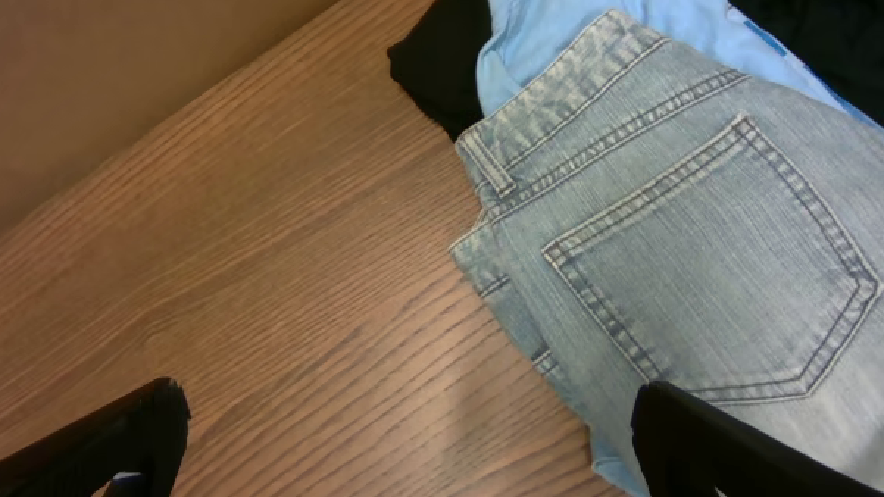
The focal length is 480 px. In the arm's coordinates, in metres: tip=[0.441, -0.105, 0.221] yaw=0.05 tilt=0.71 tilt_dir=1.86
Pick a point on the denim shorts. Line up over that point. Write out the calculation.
Denim shorts: pixel (669, 253)
Where the gripper would land: (481, 371)
Offset right in the picture ≈ 0.106 m
Offset up in the picture ≈ 0.064 m
Picture right, in the arm's axes = (cos(yaw), sin(yaw)) = (cos(0.05), sin(0.05)) = (0.999, 0.050)
Picture up, in the arm's axes = (-sin(yaw), cos(yaw)) = (-0.050, 0.999)
Move = offset right × picture right + offset up × picture up = 0.106 × (0.999, 0.050) + 0.064 × (-0.050, 0.999) = (0.103, 0.069) m
Target = tip + move = (0.441, -0.105) + (0.103, 0.069) = (0.544, -0.036) m
Length of the move = √(0.103² + 0.069²) = 0.124 m
Already lined up (within 0.02 m)? 0.124 ≥ 0.02, so no
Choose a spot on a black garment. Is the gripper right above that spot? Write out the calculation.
Black garment: pixel (434, 56)
Where the gripper would land: (481, 371)
Offset right in the picture ≈ -0.023 m
Offset up in the picture ≈ 0.217 m
Picture right, in the arm's axes = (cos(yaw), sin(yaw)) = (cos(0.05), sin(0.05)) = (0.999, 0.050)
Picture up, in the arm's axes = (-sin(yaw), cos(yaw)) = (-0.050, 0.999)
Move = offset right × picture right + offset up × picture up = -0.023 × (0.999, 0.050) + 0.217 × (-0.050, 0.999) = (-0.034, 0.216) m
Target = tip + move = (0.441, -0.105) + (-0.034, 0.216) = (0.407, 0.111) m
Length of the move = √((-0.034)² + 0.216²) = 0.219 m
Lined up (within 0.02 m)? 0.219 ≥ 0.02, so no
